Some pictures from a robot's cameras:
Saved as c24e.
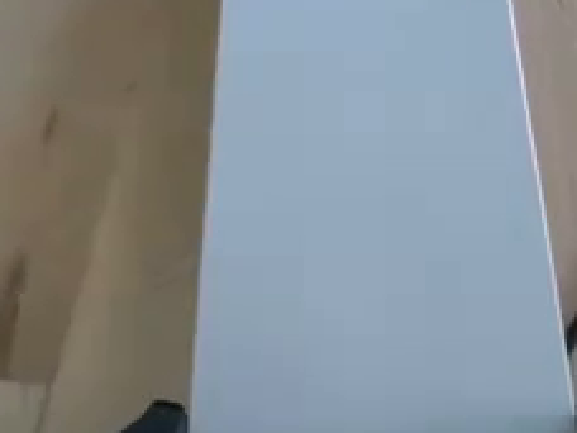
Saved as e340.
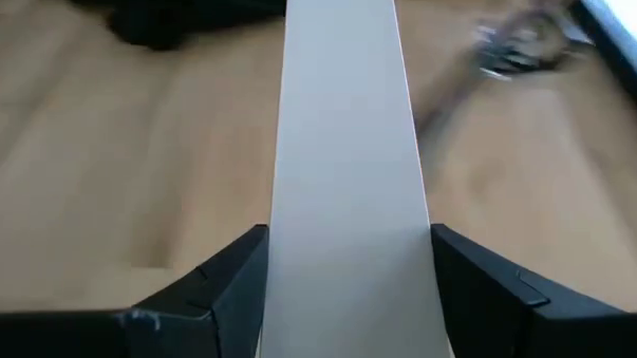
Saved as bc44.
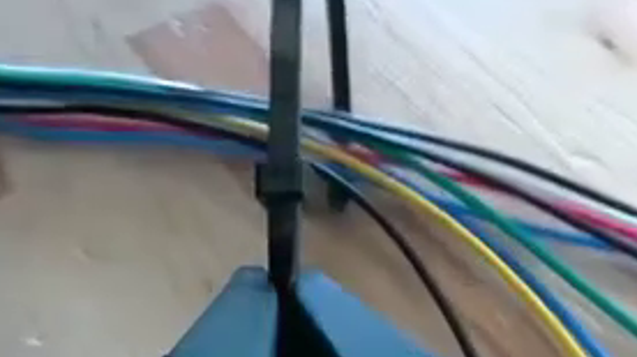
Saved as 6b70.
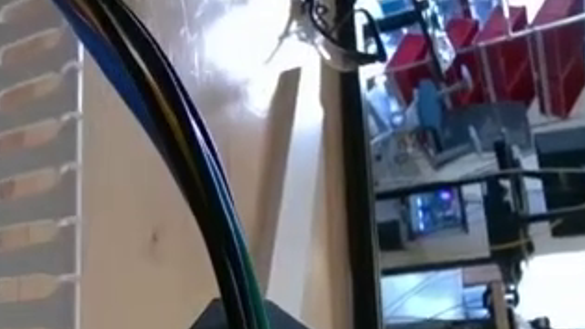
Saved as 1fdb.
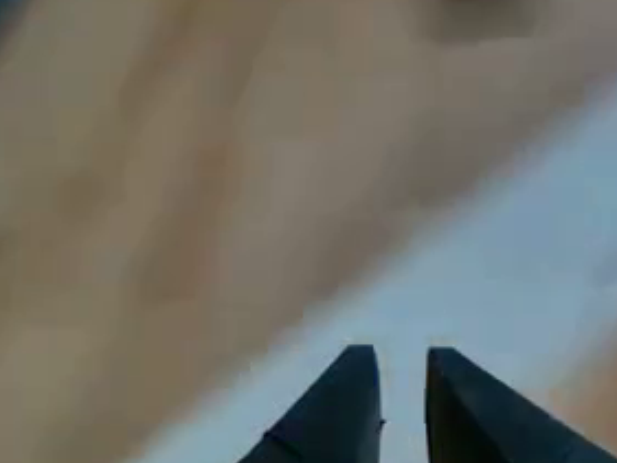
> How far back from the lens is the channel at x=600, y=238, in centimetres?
26.6 cm
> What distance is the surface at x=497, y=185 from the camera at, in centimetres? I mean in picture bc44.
17.7 cm
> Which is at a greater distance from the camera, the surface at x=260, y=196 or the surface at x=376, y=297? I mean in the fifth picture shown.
the surface at x=260, y=196
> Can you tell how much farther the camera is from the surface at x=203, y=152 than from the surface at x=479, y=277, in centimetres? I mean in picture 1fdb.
7.2 cm
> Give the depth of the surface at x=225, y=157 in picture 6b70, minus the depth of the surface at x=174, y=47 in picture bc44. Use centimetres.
14.2 cm
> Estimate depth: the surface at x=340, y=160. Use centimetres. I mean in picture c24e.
11.5 cm
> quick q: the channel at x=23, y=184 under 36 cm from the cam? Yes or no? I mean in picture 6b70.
yes
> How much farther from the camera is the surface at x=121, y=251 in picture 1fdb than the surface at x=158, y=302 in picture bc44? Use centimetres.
15.3 cm
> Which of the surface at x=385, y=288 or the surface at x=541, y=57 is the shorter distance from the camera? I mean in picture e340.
the surface at x=385, y=288
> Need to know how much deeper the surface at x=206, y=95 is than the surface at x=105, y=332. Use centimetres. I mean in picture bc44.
3.6 cm
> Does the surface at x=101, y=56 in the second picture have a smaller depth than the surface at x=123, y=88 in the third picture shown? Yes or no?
no
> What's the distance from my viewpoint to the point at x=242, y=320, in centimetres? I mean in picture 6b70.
7.8 cm
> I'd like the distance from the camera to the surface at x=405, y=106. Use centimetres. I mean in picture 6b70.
419.4 cm
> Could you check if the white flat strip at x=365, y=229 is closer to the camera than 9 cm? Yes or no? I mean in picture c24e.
no
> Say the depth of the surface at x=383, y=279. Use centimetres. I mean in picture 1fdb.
27.1 cm
